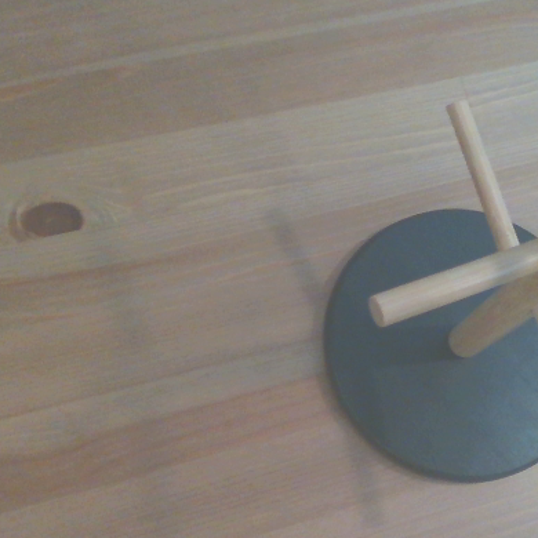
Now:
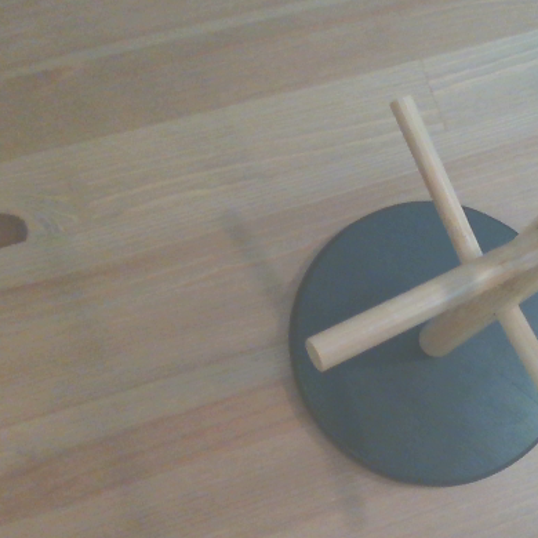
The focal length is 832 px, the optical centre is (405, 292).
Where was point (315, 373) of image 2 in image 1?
[349, 366]
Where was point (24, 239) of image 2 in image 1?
[79, 227]
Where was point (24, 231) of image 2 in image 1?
[79, 219]
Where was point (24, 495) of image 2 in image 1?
[68, 473]
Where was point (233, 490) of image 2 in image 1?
[268, 477]
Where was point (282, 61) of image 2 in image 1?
[329, 72]
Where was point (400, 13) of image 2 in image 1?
[443, 31]
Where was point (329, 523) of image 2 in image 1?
[358, 514]
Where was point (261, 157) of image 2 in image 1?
[306, 162]
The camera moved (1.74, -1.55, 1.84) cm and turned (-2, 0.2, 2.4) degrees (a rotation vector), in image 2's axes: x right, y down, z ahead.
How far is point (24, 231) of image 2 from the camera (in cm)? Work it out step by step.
In image 1: (79, 219)
Lens distortion: small
Corrected for the turn = (79, 219) rotated by (2, -0.2, -2.4) degrees = (71, 203)
Disparity in x = 71 − 24 = 47 px
Pixels from centre = 71 − 405 = -334 px
Depth = (focal length × move right − pixels from centre × move ahead) / disparity = (832 × 1.74 − (-334) × 1.84) / 47 = (1447.68 − (-614.56)) / 47 = 2062.24 / 47 = 43.9 cm
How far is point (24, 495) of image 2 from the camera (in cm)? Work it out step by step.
In image 1: (68, 473)
Lens distortion: small
Corrected for the turn = (68, 473) rotated by (2, -0.2, -2.4) degrees = (74, 457)
Disparity in x = 74 − 24 = 50 px
Pixels from centre = 74 − 405 = -331 px
Depth = (focal length × move right − pixels from centre × move ahead) / disparity = (832 × 1.74 − (-331) × 1.84) / 50 = (1447.68 − (-609.04)) / 50 = 2056.72 / 50 = 41.1 cm
